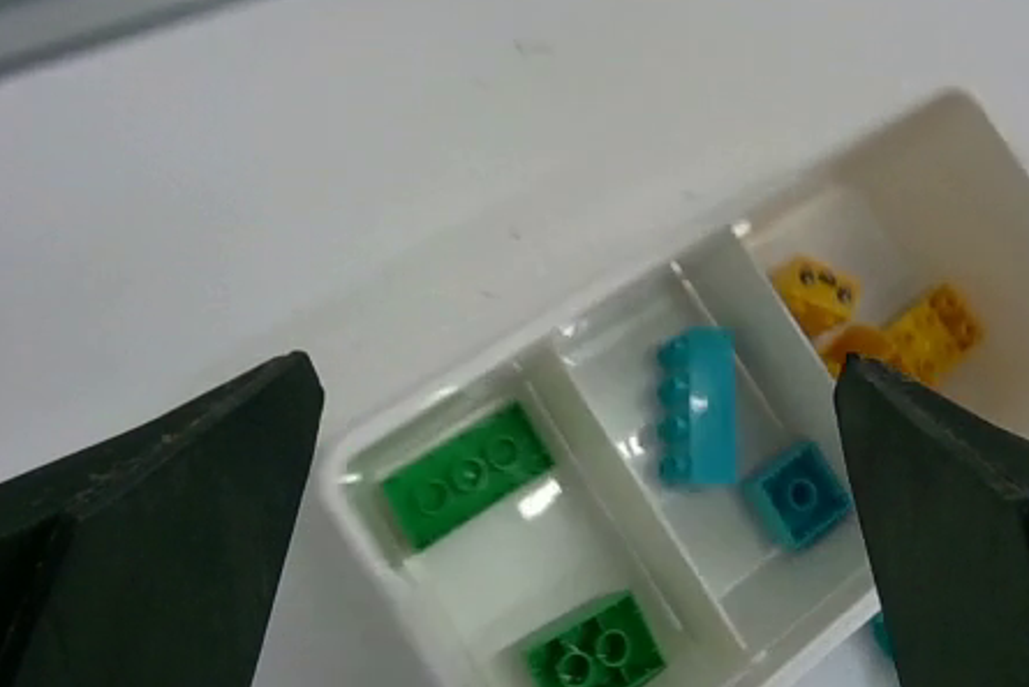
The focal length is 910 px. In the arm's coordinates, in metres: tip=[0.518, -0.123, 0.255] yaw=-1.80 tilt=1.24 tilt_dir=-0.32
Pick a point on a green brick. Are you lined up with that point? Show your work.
Green brick: pixel (449, 486)
Going straight down, the gripper lands at: (455, 504)
Offset right in the image: about -0.004 m
Offset up in the image: about 0.006 m
Image right, in the arm's axes = (cos(yaw), sin(yaw)) = (cos(-1.80), sin(-1.80)) = (-0.227, -0.974)
Image up, in the arm's axes = (-sin(yaw), cos(yaw)) = (0.974, -0.227)
Move = offset right * image right + offset up * image up = -0.004 * (-0.227, -0.974) + 0.006 * (0.974, -0.227) = (0.007, 0.003) m
Target = tip + move = (0.518, -0.123) + (0.007, 0.003) = (0.525, -0.120) m
Length of the move = sqrt(0.007^2 + 0.003^2) = 0.008 m
Lined up (within 0.02 m)? 0.008 < 0.02, so yes
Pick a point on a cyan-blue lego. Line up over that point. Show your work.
Cyan-blue lego: pixel (701, 436)
Going straight down, the gripper lands at: (455, 504)
Offset right in the image: about 0.094 m
Offset up in the image: about 0.027 m
Image right, in the arm's axes = (cos(yaw), sin(yaw)) = (cos(-1.80), sin(-1.80)) = (-0.227, -0.974)
Image up, in the arm's axes = (-sin(yaw), cos(yaw)) = (0.974, -0.227)
Move = offset right * image right + offset up * image up = 0.094 * (-0.227, -0.974) + 0.027 * (0.974, -0.227) = (0.005, -0.098) m
Target = tip + move = (0.518, -0.123) + (0.005, -0.098) = (0.523, -0.221) m
Length of the move = sqrt(0.005^2 + (-0.098)^2) = 0.098 m
Lined up to begin with (within 0.02 m)? 0.098 >= 0.02, so no
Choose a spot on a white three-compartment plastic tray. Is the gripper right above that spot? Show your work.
White three-compartment plastic tray: pixel (933, 202)
Going straight down, the gripper lands at: (455, 504)
Offset right in the image: about 0.209 m
Offset up in the image: about 0.137 m
Image right, in the arm's axes = (cos(yaw), sin(yaw)) = (cos(-1.80), sin(-1.80)) = (-0.227, -0.974)
Image up, in the arm's axes = (-sin(yaw), cos(yaw)) = (0.974, -0.227)
Move = offset right * image right + offset up * image up = 0.209 * (-0.227, -0.974) + 0.137 * (0.974, -0.227) = (0.086, -0.235) m
Target = tip + move = (0.518, -0.123) + (0.086, -0.235) = (0.604, -0.358) m
Length of the move = sqrt(0.086^2 + (-0.235)^2) = 0.250 m
Lined up (within 0.02 m)? 0.250 >= 0.02, so no
